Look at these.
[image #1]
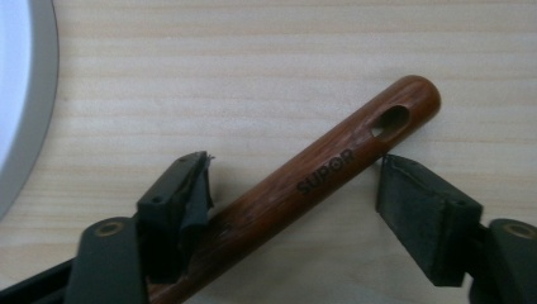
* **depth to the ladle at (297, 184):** 85 mm.
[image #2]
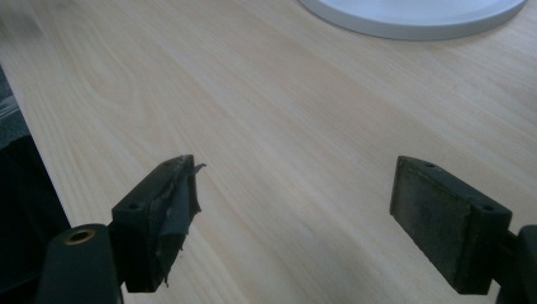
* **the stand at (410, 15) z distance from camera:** 205 mm.
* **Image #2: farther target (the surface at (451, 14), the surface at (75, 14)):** The surface at (75, 14).
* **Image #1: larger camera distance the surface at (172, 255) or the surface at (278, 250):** The surface at (278, 250).
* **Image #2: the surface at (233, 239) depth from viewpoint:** 143 mm.
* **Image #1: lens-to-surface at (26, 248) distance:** 113 mm.
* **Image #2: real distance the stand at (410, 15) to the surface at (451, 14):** 29 mm.
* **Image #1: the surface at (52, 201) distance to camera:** 114 mm.
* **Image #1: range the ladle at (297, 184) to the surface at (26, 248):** 116 mm.
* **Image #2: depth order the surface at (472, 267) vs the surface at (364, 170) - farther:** The surface at (364, 170).
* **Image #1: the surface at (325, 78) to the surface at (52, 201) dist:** 126 mm.
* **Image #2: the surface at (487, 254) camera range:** 67 mm.
